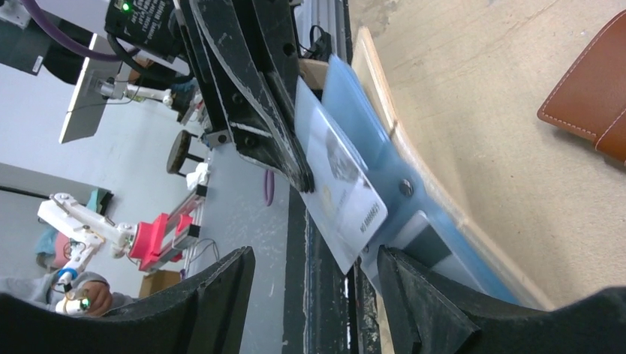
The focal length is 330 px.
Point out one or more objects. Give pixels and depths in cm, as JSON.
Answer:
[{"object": "pale credit card", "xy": [338, 187], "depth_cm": 14.4}]

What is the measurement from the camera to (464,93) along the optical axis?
0.280m

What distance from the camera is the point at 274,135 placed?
17.3 cm

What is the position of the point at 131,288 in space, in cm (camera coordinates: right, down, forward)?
(-133.6, 82.2, 240.7)

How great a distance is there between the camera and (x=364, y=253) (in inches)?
5.97

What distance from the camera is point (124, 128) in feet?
8.945

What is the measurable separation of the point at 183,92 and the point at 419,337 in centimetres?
182.0

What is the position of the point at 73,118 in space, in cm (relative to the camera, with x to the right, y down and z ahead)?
(-79.5, -19.6, 109.3)

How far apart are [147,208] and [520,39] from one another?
2842 mm

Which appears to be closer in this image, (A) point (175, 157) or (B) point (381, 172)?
(B) point (381, 172)

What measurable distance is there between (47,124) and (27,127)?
0.116 m

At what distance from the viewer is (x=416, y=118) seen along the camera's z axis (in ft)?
1.047

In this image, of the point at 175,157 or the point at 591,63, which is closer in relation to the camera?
the point at 591,63

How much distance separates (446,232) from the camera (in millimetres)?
108

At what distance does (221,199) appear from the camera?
2.363 feet

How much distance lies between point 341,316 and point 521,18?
0.305 m

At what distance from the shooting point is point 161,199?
2.719 meters

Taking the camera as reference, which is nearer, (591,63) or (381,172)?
(381,172)
